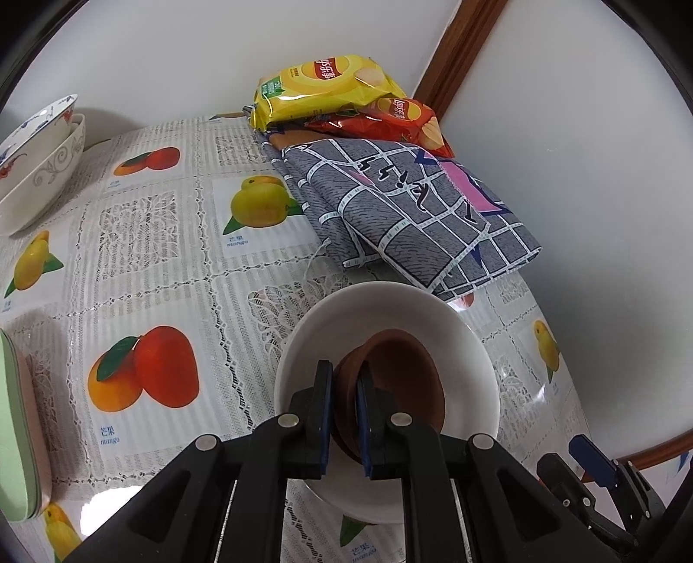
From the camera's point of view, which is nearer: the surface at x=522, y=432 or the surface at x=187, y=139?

The surface at x=522, y=432.

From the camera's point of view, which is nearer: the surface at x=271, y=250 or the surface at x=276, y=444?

The surface at x=276, y=444.

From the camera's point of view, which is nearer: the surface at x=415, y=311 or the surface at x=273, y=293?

The surface at x=415, y=311.

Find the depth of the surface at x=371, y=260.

20.2 centimeters.

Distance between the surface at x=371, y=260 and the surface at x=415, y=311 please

6.9 centimeters.

